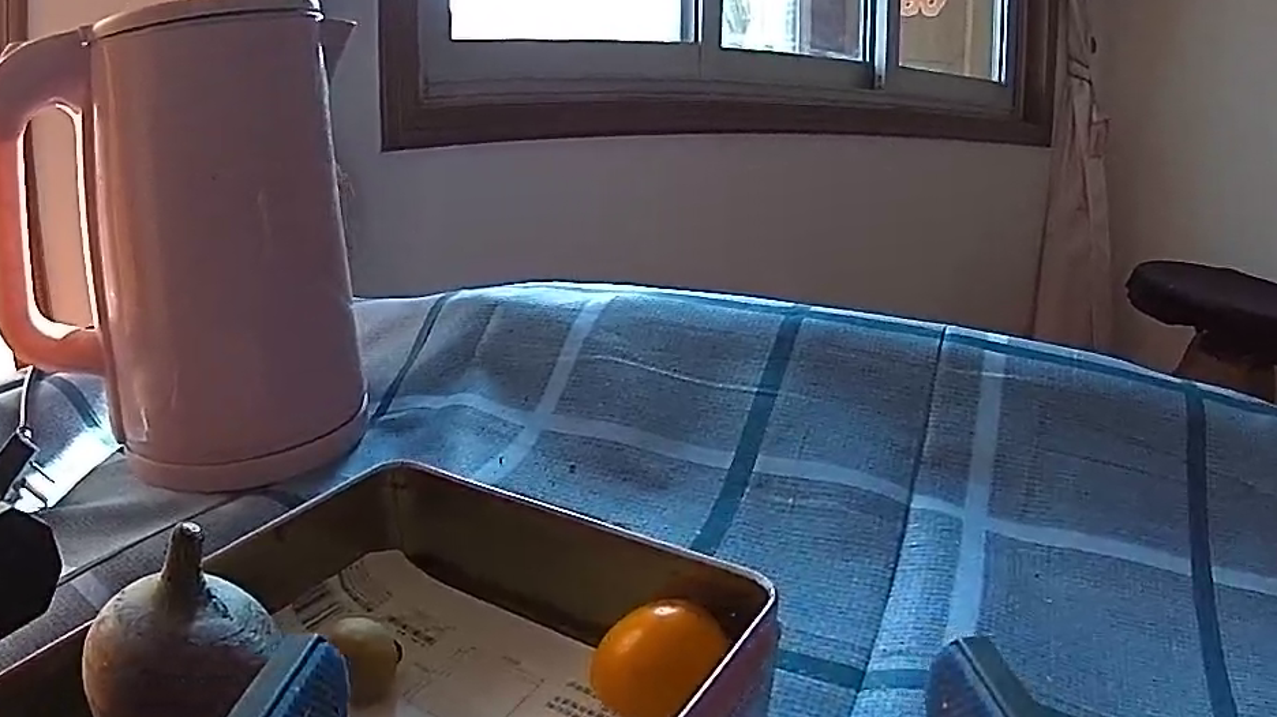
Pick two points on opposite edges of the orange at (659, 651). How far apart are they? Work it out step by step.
Physical size ≈ 3.8 cm
Opposite edges: (613, 709), (697, 605)
Size in the image = √((697 − 613)² + (709 − 605)²) = 134 px
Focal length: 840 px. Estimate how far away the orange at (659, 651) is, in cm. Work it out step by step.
Distance from the camera = focal length × physical size ÷ size in the image = 840 × 3.8 ÷ 134 = 23.8 cm
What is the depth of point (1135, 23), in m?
1.95
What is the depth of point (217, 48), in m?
0.30
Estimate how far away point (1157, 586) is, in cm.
28.0
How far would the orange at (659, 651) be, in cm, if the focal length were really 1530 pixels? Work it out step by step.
Distance from the camera = focal length × physical size ÷ size in the image = 1530 × 3.8 ÷ 134 = 43.4 cm
